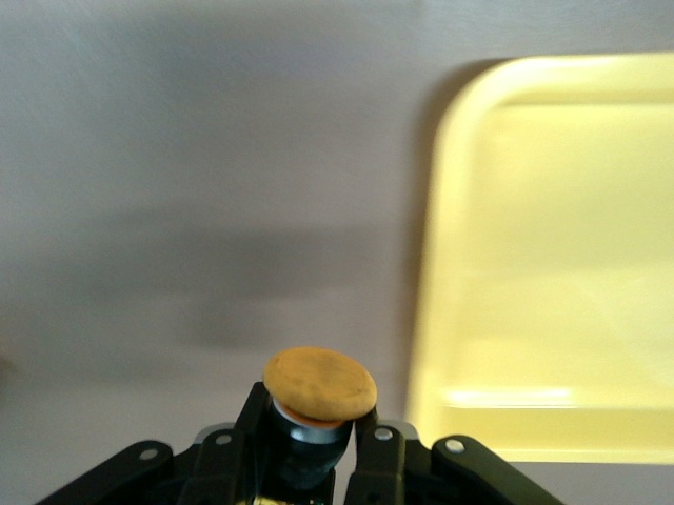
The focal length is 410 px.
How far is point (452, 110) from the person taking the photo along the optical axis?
0.177 m

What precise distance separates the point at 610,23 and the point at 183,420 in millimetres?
358

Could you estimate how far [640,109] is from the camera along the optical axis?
19.3cm

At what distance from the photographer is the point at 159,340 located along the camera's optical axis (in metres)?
0.274

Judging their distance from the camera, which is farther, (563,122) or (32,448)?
(32,448)

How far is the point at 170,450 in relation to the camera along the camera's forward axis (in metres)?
0.112

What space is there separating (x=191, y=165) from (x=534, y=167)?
17.8 cm

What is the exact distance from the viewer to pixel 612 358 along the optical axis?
27.2 centimetres

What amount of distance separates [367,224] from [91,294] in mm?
181

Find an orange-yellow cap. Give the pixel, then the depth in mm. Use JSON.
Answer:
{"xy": [318, 382], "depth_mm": 127}

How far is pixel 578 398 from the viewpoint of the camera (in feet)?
0.957

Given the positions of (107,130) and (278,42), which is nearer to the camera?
(278,42)

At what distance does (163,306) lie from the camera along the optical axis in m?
0.261

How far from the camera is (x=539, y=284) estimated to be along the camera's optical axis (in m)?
0.243

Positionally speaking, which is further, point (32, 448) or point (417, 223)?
point (32, 448)

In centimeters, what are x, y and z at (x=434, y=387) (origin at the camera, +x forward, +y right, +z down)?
(26.2, 6.1, 8.6)

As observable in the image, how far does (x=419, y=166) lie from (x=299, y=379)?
130mm

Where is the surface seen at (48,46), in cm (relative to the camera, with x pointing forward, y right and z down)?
(18.8, -13.5, -9.7)
